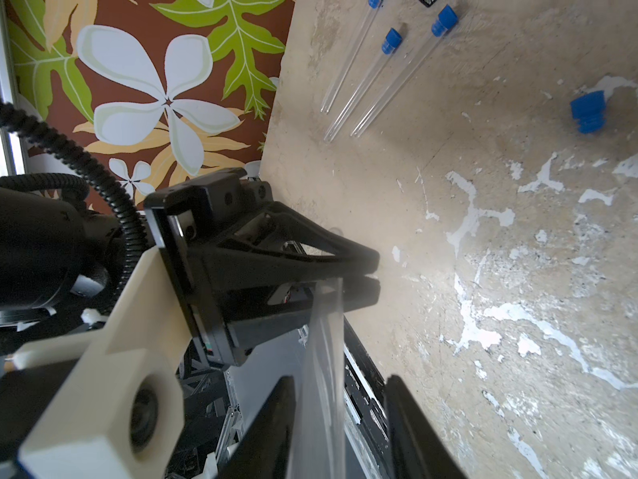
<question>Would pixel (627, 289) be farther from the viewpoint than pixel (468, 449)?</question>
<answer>No.</answer>
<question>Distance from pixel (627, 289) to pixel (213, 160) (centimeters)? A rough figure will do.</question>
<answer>70 cm.</answer>
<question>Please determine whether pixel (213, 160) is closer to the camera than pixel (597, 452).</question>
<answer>No.</answer>
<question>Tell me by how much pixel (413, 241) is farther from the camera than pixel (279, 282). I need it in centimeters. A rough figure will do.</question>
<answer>15 cm.</answer>
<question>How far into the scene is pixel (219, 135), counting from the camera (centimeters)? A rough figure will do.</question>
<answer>63 cm.</answer>
